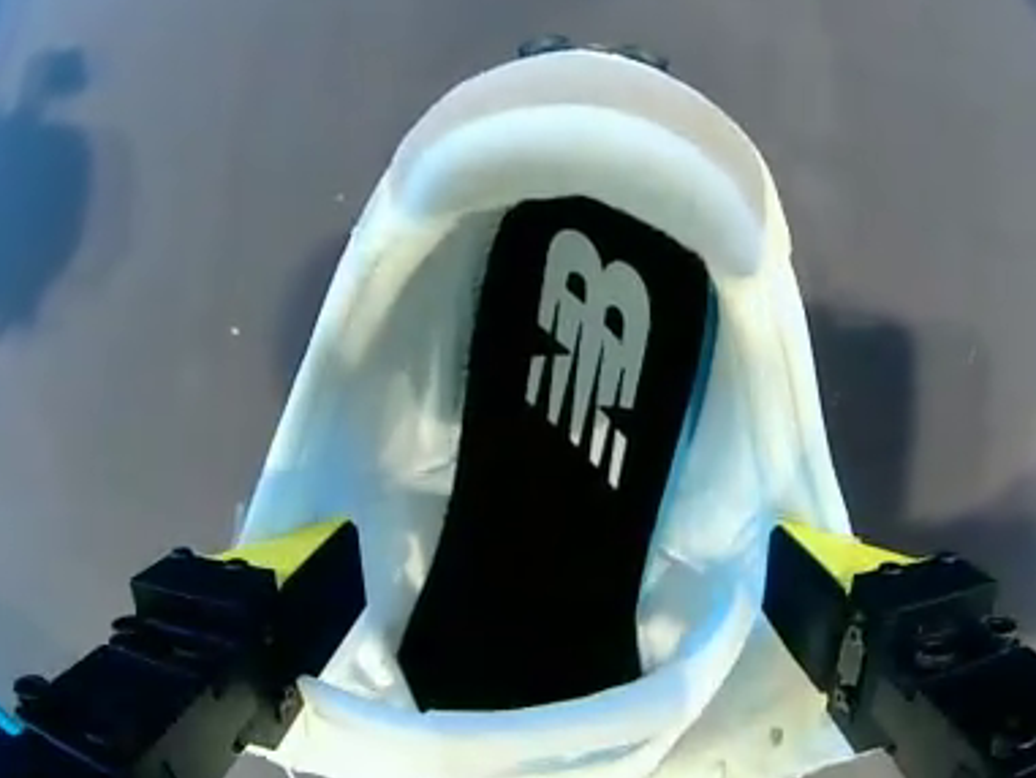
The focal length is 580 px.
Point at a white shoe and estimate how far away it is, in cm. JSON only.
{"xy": [556, 395], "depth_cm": 14.1}
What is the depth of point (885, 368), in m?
0.181
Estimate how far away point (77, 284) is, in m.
0.178
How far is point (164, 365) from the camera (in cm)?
18.0
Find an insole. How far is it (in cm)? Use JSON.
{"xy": [591, 314], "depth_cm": 13.8}
